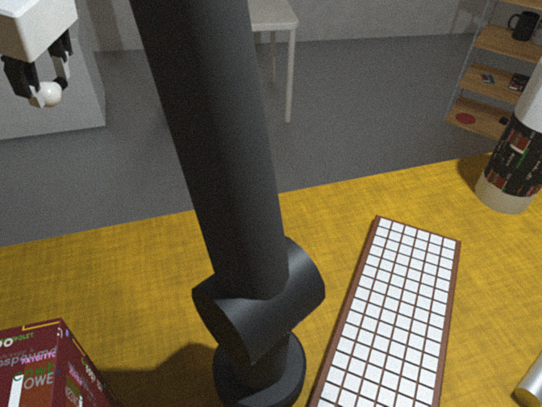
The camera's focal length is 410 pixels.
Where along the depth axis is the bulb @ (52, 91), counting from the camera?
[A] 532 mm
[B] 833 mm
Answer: A
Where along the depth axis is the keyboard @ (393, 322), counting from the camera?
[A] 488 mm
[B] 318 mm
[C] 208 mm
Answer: A
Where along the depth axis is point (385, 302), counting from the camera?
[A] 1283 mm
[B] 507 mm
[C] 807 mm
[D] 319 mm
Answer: B
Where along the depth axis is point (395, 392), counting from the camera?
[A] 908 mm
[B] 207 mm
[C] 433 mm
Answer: C
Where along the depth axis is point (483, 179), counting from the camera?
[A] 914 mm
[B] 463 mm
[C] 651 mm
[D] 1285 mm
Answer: C
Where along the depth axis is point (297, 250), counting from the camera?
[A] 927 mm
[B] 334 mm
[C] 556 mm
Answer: B
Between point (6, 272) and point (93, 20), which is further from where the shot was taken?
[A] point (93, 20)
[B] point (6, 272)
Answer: A
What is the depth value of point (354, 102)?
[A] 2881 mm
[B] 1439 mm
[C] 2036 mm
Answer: C
